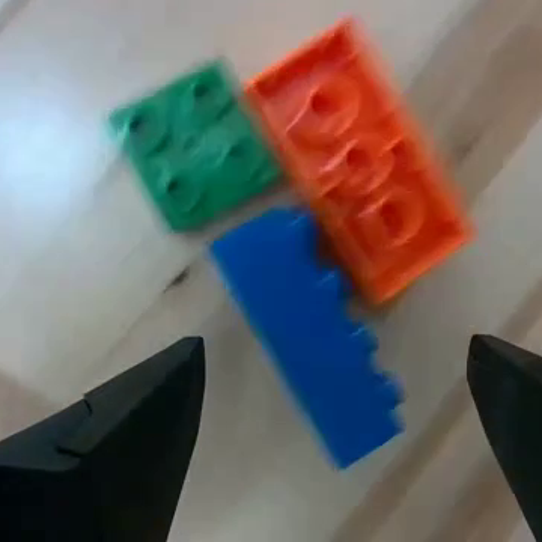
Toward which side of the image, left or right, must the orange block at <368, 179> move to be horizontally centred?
left
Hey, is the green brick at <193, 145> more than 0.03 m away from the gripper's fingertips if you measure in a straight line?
yes
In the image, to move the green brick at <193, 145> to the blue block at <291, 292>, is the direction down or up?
down
